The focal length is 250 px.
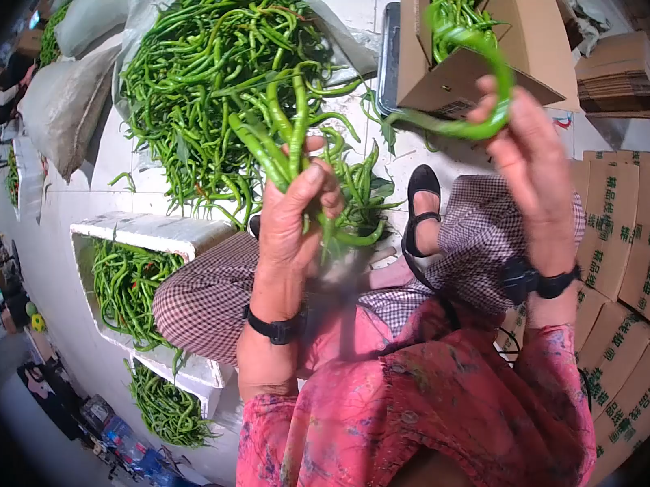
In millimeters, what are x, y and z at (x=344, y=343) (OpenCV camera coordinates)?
(28, 153, 359)

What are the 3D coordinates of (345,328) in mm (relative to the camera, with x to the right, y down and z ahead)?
(31, 132, 370)

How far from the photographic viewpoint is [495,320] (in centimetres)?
35.1

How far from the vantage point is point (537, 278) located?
209mm

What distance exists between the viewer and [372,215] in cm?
64.3

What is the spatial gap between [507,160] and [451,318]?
24.1cm

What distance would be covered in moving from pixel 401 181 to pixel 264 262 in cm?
48.5

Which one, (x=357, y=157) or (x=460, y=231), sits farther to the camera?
(x=357, y=157)

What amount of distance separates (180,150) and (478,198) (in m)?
0.71

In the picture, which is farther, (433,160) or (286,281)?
(433,160)

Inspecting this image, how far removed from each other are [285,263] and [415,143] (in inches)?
20.32

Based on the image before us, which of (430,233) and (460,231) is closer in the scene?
(460,231)

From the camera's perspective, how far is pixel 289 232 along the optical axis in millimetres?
235

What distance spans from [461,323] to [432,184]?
1.269ft

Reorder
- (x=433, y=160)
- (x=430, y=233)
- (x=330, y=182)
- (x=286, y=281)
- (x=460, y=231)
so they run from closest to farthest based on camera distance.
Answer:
(x=330, y=182)
(x=286, y=281)
(x=460, y=231)
(x=430, y=233)
(x=433, y=160)

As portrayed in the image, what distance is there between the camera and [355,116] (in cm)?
58.1

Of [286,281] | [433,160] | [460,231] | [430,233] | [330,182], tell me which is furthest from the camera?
[433,160]

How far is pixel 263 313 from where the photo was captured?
281 millimetres

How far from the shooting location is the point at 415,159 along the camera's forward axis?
599 millimetres

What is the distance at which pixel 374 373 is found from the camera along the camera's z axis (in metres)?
0.25

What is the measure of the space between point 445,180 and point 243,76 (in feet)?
1.84

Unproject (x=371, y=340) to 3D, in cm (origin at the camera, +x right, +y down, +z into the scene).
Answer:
(6.5, 13.9, 33.2)

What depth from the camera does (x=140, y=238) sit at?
1.505ft
